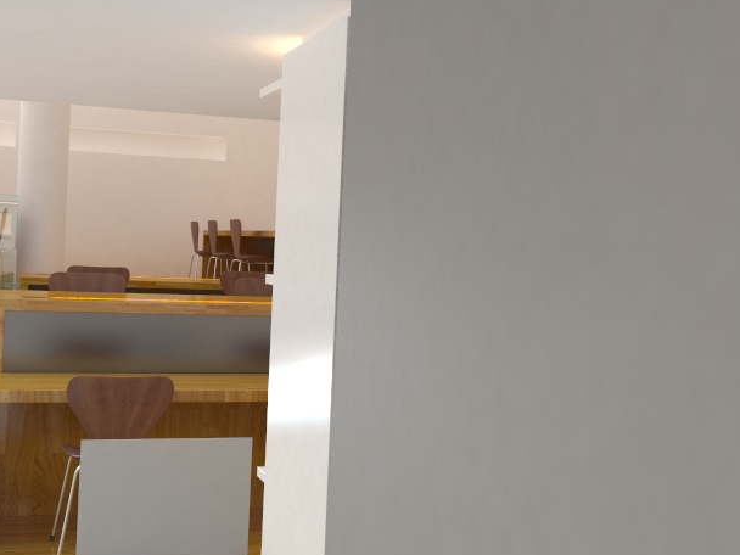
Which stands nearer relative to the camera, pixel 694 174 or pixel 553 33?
pixel 694 174

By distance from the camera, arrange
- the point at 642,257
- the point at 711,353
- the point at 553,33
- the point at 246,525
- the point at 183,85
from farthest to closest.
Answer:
the point at 246,525 → the point at 183,85 → the point at 553,33 → the point at 642,257 → the point at 711,353

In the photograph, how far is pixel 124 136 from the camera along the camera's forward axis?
11564 millimetres

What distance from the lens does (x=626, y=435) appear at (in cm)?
79

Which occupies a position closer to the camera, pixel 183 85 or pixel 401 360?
pixel 401 360

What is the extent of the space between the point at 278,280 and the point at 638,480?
3.45ft

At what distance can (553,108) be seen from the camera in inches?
35.7

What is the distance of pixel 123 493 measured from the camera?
286 cm

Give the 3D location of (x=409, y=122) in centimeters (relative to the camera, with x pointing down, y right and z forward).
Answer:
(-18, 4, 122)

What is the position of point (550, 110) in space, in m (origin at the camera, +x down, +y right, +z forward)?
(-0.14, 0.15, 0.91)

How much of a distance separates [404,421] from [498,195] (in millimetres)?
323

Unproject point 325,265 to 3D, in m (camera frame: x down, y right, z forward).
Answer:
(-0.02, -0.06, 1.51)

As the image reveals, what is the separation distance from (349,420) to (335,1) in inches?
22.8

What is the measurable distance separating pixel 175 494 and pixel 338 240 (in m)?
1.65

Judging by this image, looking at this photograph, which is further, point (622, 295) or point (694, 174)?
point (622, 295)

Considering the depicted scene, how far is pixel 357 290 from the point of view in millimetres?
1374

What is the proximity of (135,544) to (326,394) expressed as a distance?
159 centimetres

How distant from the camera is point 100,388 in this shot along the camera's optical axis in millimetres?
3925

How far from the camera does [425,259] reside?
1.16 meters

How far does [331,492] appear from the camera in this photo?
1.45 meters

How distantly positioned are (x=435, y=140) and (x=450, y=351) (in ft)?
0.74

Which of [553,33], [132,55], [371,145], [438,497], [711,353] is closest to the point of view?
[711,353]

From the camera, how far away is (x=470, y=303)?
1.05 m
